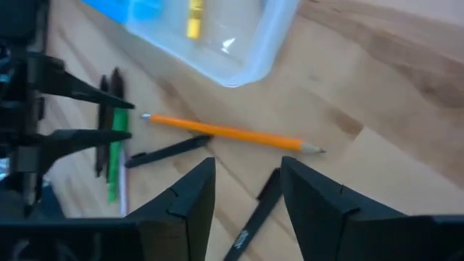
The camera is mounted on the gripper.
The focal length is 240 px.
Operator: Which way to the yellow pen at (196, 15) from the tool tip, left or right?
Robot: Left, as far as I can tell.
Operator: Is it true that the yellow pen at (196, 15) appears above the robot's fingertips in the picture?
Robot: Yes.
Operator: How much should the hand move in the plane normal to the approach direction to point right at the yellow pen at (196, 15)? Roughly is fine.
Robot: Shift 2 in left and 3 in up.
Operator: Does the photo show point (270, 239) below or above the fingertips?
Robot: Point (270, 239) appears below the fingertips in the photo.
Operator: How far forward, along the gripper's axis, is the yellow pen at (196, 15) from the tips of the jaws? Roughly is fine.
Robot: Estimated 4 in.
